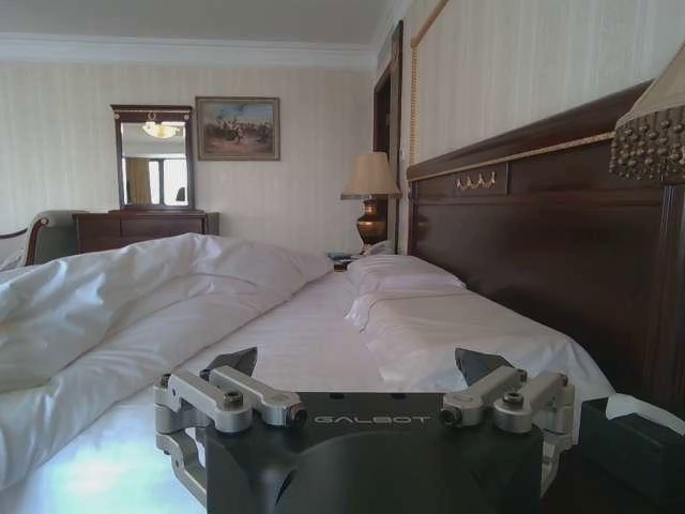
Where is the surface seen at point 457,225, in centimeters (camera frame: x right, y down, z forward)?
(50.6, -14.9, 175.9)

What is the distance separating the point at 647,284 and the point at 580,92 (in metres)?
0.525

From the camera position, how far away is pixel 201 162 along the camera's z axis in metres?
4.046

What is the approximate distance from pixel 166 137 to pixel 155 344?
3504 millimetres

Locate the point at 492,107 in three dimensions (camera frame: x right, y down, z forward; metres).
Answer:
(0.563, -0.555, 1.505)

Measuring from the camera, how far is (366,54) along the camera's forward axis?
4030mm

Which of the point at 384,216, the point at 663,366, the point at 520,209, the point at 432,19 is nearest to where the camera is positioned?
the point at 663,366

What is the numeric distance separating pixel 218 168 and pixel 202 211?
474 mm

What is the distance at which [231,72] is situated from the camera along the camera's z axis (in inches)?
155.94

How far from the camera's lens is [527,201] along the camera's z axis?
1206mm

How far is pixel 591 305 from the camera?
93.8cm

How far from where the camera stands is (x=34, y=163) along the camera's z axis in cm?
392.8

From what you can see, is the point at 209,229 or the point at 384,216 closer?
the point at 384,216

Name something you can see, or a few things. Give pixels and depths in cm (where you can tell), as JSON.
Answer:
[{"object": "pillows", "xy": [412, 283]}, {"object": "dark headboard", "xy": [535, 237], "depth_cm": 116.4}, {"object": "bed", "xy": [322, 333], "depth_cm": 125.5}]

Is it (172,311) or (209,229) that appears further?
(209,229)

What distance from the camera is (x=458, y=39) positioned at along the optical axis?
6.072ft

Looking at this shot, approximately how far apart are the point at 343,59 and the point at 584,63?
3.395 metres

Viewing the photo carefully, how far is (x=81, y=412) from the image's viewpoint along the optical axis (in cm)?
74.0
